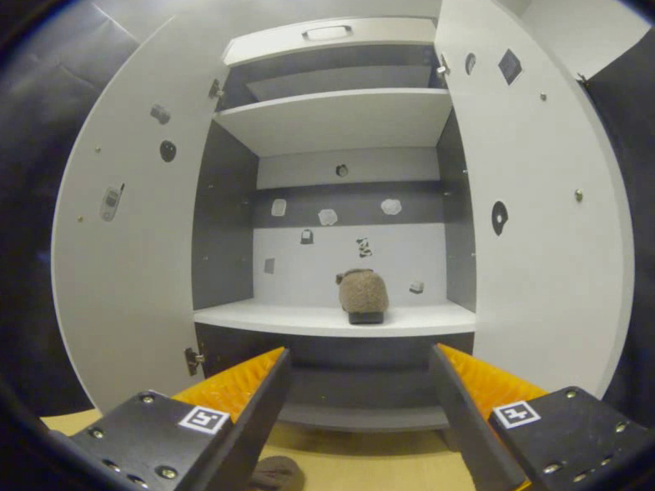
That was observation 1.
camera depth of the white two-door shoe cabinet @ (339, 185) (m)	0.689
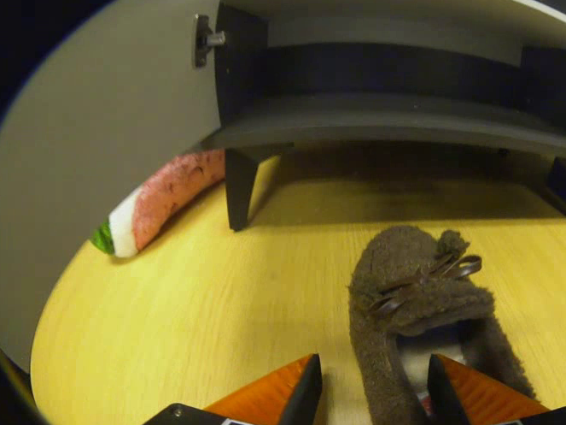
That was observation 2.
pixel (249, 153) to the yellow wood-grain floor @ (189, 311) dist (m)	0.178
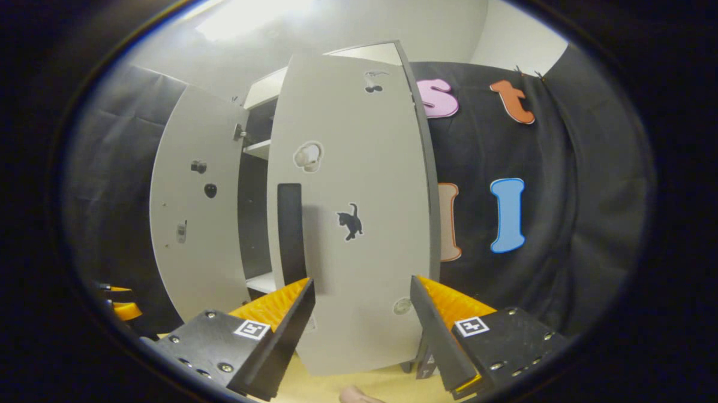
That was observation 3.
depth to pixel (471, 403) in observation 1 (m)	0.076
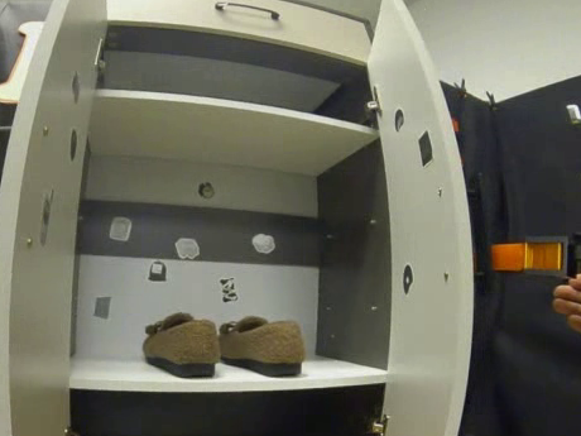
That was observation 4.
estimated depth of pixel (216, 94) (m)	0.859
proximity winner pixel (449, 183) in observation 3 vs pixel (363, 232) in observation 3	pixel (363, 232) in observation 3
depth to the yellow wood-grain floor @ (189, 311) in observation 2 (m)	0.231
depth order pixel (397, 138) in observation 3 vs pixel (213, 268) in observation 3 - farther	pixel (213, 268) in observation 3
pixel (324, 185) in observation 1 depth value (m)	0.696
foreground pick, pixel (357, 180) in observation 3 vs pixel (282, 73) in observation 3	pixel (357, 180) in observation 3
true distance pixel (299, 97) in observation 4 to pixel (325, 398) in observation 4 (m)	0.729
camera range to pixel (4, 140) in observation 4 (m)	0.727
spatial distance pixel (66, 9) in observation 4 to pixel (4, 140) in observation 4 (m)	0.641
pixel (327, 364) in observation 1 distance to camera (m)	0.616
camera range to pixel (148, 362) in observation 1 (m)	0.298
